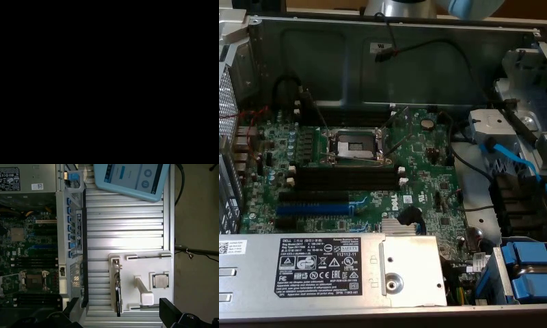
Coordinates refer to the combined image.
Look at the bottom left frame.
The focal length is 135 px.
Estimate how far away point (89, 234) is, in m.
0.454
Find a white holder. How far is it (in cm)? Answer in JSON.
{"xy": [161, 266], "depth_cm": 44.6}
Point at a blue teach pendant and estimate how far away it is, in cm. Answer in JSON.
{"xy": [130, 177], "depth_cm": 41.2}
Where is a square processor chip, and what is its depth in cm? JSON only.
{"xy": [160, 281], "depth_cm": 43.7}
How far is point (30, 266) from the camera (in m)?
0.450
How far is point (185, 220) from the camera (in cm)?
127.9
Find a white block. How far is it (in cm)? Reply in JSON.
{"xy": [145, 295], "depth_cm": 31.1}
